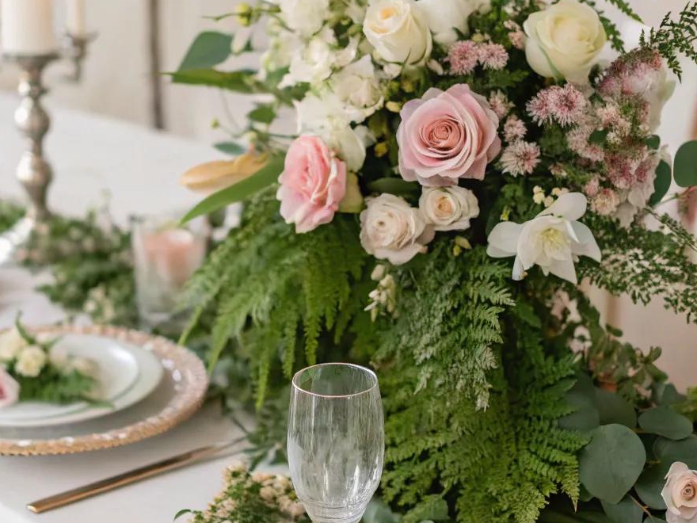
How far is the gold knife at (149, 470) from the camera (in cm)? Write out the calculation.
Edge pixels: (28, 510), (246, 441)
Real size parallel to the image plane: about 19.3 cm
Apparent size = sqrt((246 - 28)^2 + (510 - 441)^2) = 229 px
Focal length: about 1260 px
Depth = focal length * real size / apparent size = 1260 * 19.3 / 229 = 106.2 cm
